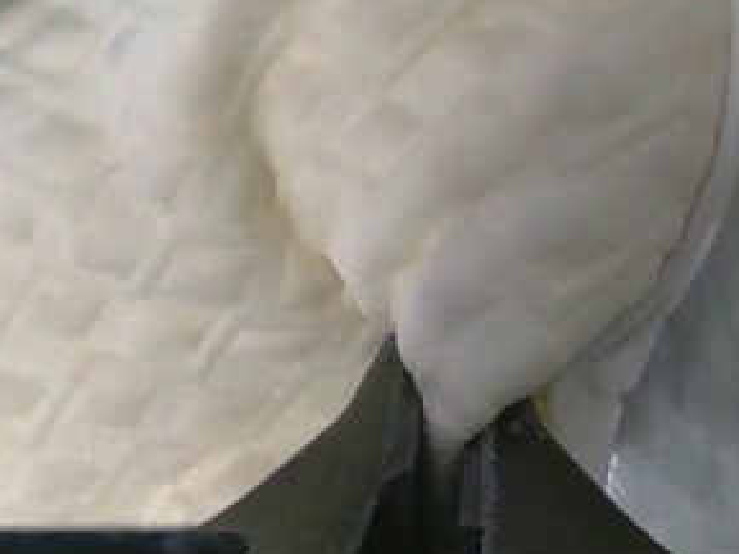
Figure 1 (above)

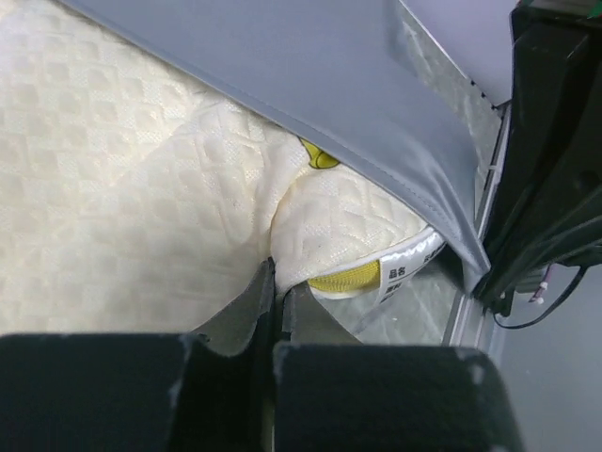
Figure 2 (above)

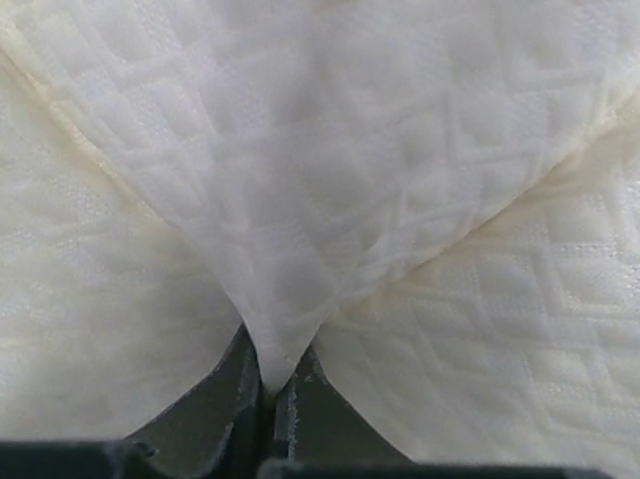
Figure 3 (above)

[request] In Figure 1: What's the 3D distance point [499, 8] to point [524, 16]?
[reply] Point [499, 8] and point [524, 16] are 0.5 cm apart.
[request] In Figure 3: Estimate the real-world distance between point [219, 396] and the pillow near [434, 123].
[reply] Going straight from point [219, 396] to the pillow near [434, 123] covers 6.8 cm.
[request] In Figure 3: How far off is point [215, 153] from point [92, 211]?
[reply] The segment joining point [92, 211] and point [215, 153] has a length of 3.5 cm.
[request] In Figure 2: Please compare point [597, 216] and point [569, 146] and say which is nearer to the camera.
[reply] Out of point [597, 216] and point [569, 146], closest to the camera is point [569, 146].
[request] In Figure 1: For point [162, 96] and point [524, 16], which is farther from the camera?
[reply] Of the two, point [162, 96] and point [524, 16], the farther is point [162, 96].
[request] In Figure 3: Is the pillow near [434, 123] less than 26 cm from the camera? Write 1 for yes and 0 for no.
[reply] 1
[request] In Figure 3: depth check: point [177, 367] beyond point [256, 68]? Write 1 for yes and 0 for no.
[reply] 1
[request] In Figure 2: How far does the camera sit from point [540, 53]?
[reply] The z-distance from the camera to point [540, 53] is 12.2 cm.
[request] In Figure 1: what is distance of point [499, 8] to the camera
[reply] Along the camera's viewing axis, point [499, 8] is 15.7 cm out.
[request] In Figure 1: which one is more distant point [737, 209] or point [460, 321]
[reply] Checking point [737, 209] against point [460, 321], the farther from the camera turns out to be point [737, 209].
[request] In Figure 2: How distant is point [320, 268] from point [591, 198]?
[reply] The straight-line distance between point [591, 198] and point [320, 268] is 10.2 cm.
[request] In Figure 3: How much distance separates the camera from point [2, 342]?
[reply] The camera's distance to point [2, 342] comes out to 15.0 cm.
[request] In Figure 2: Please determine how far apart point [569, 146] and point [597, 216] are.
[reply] As the crow flies, point [569, 146] to point [597, 216] is 4.3 cm.
